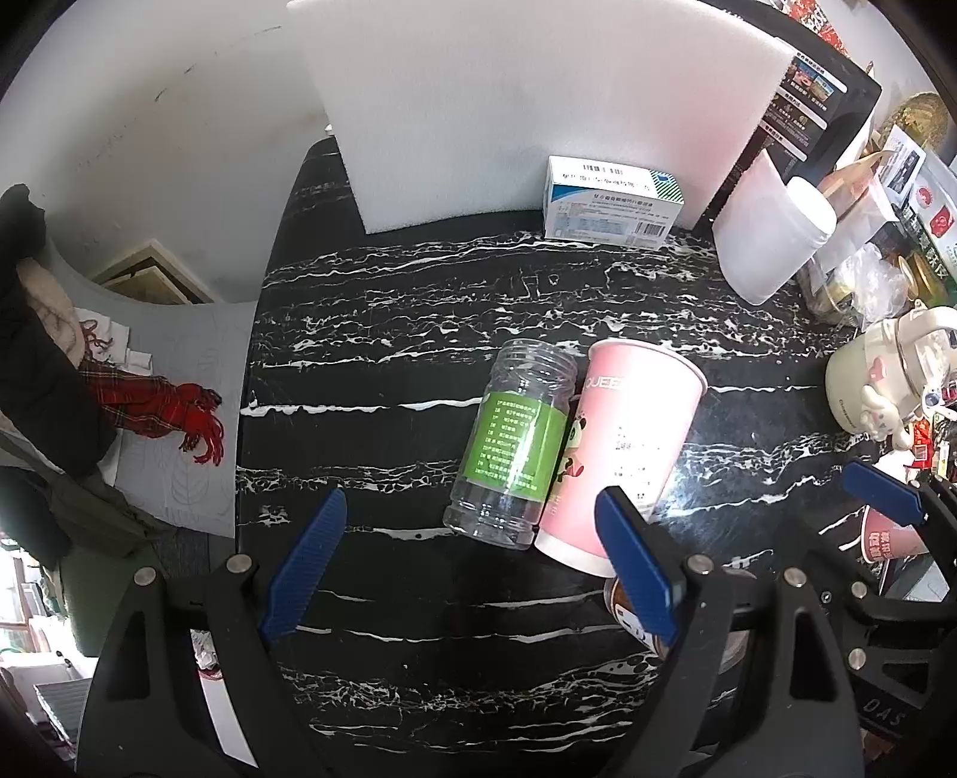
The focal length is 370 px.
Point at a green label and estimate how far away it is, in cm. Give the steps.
Pixel: (513, 452)
Edges: (502, 491), (528, 397)
Span in pixels = sqrt((528 - 502)^2 + (491 - 397)^2) = 98 px
True span ≈ 6.1 cm
Distance from the camera = focal length * true span / span in pixels = 370 * 6.1 / 98 = 23.0 cm
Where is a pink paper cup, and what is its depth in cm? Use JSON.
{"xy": [643, 392], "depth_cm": 20.2}
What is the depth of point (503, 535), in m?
0.208
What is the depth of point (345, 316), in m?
0.320
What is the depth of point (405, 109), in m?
0.226
